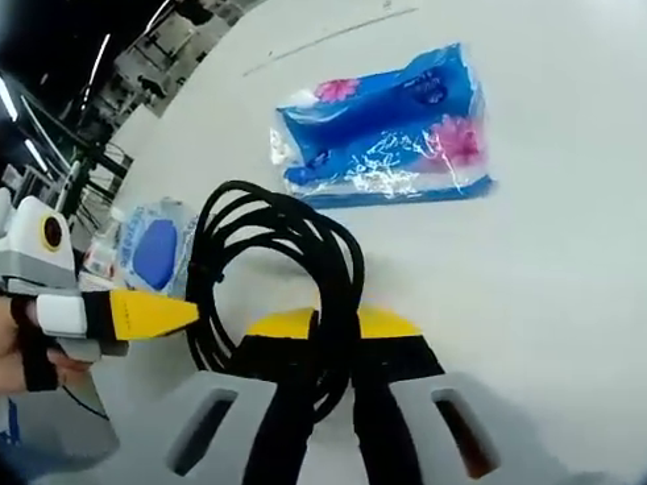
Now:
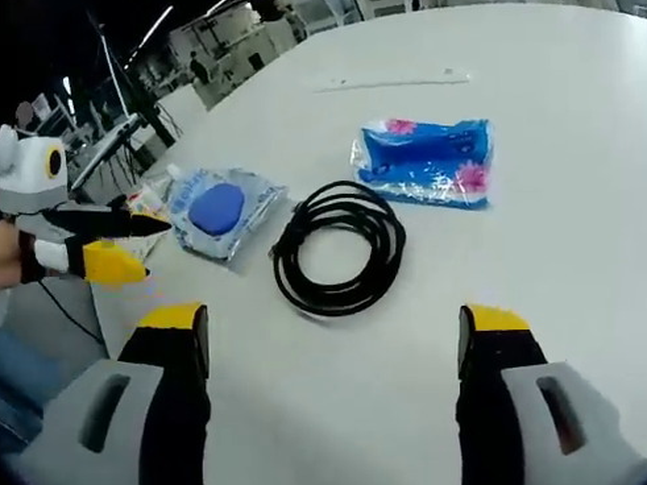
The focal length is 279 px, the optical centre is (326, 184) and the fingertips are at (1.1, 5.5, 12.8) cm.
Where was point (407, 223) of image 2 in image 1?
[373, 239]
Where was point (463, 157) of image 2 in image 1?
[434, 113]
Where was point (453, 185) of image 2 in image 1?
[433, 161]
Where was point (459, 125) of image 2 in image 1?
[415, 64]
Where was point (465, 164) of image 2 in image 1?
[441, 122]
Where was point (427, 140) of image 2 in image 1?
[372, 99]
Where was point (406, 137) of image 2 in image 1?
[343, 104]
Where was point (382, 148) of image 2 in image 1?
[311, 129]
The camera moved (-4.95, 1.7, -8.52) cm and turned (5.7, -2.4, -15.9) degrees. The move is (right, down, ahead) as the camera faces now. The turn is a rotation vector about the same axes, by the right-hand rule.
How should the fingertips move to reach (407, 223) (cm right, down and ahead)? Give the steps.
Same point in image 1: (373, 239)
Lens distortion: small
Without the rotation = (373, 239) rotated by (-5.7, 2.4, 15.9) degrees = (365, 282)
Parallax in y = 282 - 223 = 59 px
Pixels from centre = 282 - 184 = 98 px
Depth = (focal length * move down - pixels from centre * move ahead) / parallax = (279 * 1.7 - 98 * (-8.52)) / 59 = (474.3 - (-834.96)) / 59 = 1309.26 / 59 = 22.2 cm
Right of the camera ~ 6.7 cm
Down from the camera ~ 3.2 cm
From the fingertips = (right, down, depth) - fingertips = (6.7, 3.2, 22.2) - (1.1, 5.5, 12.8) = (5.6, -2.3, 9.4) cm
Between the fingers? no
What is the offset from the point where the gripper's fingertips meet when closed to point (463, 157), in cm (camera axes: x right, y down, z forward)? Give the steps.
Same point in image 1: (434, 113)
Lens distortion: noticeable, but triangulation still works here
Without the rotation = (434, 113) rotated by (-5.7, 2.4, 15.9) degrees = (458, 174)
Parallax in y = 174 - 157 = 17 px
Pixels from centre = 174 - 184 = -10 px
Depth = (focal length * move down - pixels from centre * move ahead) / parallax = (279 * 1.7 - (-10) * (-8.52)) / 17 = (474.3 - 85.2) / 17 = 389.1 / 17 = 22.9 cm
Right of the camera ~ 12.3 cm
Down from the camera ~ -2.4 cm
From the fingertips = (right, down, depth) - fingertips = (12.3, -2.4, 22.9) - (1.1, 5.5, 12.8) = (11.2, -7.9, 10.1) cm
Between the fingers? no
